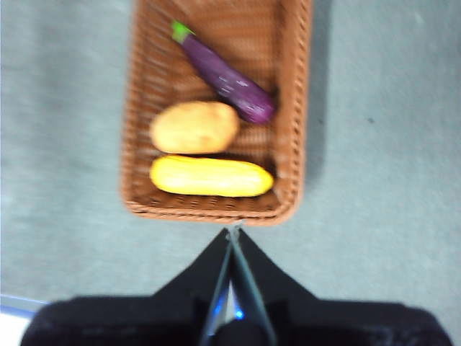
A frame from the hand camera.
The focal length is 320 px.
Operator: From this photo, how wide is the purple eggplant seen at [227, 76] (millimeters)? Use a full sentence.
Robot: To grasp the purple eggplant seen at [227, 76], the gripper must open about 30mm.
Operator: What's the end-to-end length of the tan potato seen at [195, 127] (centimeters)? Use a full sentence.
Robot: Measured along its longest side, the tan potato seen at [195, 127] is about 9.4cm.
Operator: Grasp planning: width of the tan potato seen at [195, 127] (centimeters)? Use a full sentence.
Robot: The tan potato seen at [195, 127] has a width of 5.3cm.
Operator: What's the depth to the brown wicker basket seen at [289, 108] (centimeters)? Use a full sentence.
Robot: Looking through the camera, the brown wicker basket seen at [289, 108] is about 32.3cm away.
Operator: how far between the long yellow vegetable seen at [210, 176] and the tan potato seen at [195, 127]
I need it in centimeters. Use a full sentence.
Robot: Taking depth into account, the long yellow vegetable seen at [210, 176] and the tan potato seen at [195, 127] are 5.3cm apart.
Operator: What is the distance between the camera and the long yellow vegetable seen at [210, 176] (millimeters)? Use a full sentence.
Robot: From where the picture was taken, the long yellow vegetable seen at [210, 176] is about 338mm away.
